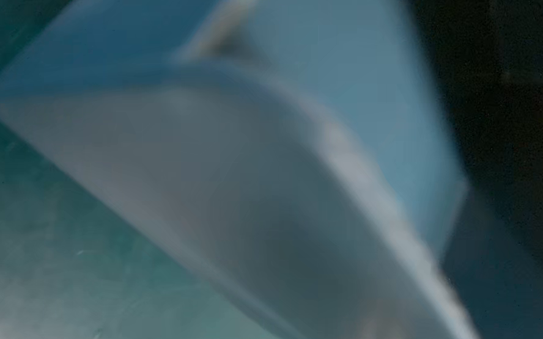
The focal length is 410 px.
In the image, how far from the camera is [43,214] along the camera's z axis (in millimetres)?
146

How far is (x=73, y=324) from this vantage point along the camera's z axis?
0.518 feet

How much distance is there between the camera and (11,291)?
0.142 meters

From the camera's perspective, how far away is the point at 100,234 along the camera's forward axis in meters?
0.161

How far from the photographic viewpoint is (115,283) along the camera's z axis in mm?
167

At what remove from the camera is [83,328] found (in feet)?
0.528
